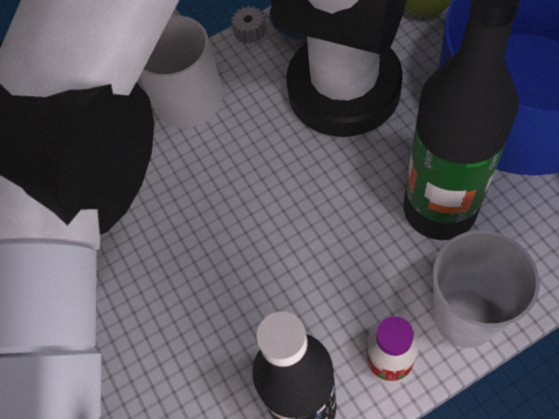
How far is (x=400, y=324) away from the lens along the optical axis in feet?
1.774

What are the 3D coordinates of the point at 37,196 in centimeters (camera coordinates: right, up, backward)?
(-13.3, 0.7, -36.1)

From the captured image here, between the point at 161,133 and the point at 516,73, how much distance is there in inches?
16.26

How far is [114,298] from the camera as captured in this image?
673 millimetres

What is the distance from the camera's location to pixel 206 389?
0.621 meters

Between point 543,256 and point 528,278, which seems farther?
point 543,256

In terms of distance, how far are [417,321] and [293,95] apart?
0.279m

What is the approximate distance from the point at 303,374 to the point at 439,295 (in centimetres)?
15.1

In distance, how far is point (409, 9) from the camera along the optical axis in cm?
78.3

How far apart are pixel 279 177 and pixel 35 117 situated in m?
0.390

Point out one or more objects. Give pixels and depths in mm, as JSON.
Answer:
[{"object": "mug", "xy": [189, 86], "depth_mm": 701}, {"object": "bottle", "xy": [391, 350], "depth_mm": 532}]

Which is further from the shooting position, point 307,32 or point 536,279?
point 307,32

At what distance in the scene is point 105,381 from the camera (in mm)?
634

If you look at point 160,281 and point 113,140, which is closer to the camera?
point 113,140

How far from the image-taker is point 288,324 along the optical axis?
40.4 centimetres

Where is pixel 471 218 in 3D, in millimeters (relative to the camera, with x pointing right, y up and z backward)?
(187, -9, -640)

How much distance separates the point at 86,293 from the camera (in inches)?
14.90

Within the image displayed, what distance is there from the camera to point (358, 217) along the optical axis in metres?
0.688
